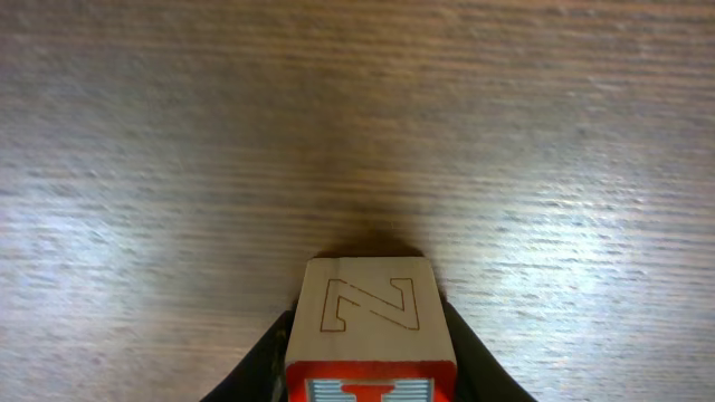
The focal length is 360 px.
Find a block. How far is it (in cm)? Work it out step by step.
Position in the image: (371, 352)
Edge pixels: (293, 329), (447, 329)
Apparent span = 447 − 293 = 154 px
True span ≈ 2.9 cm
Distance = focal length × true span ÷ apparent span = 360 × 2.9 ÷ 154 = 6.8 cm
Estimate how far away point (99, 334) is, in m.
0.10
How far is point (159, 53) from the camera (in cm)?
6.8
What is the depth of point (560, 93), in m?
0.07
